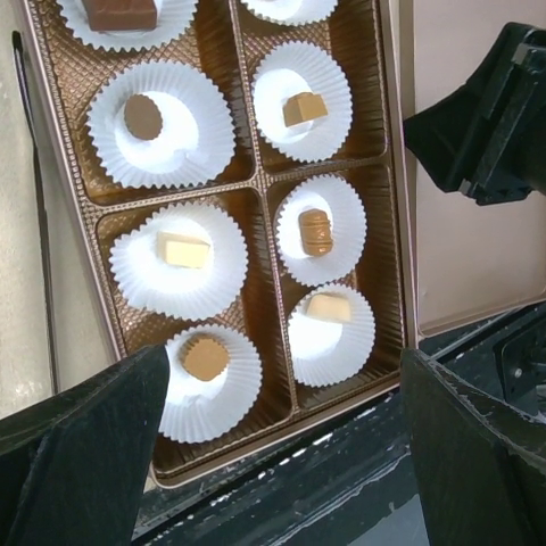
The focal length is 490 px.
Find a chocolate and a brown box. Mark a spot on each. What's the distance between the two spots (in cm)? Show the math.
Chocolate: at (315, 222), depth ≈ 34.4 cm
Brown box: at (436, 281), depth ≈ 43.5 cm
Offset in the image plane ≈ 11.7 cm
Depth offset = 43.5 - 34.4 = 9.1 cm
Straight-line distance = sqrt(offset in the image plane^2 + depth offset^2) = sqrt(11.7^2 + 9.1^2) = 14.8 cm
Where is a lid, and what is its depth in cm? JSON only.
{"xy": [482, 250], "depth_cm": 46.0}
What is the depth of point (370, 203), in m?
0.344
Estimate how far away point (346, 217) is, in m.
0.351
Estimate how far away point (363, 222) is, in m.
0.348
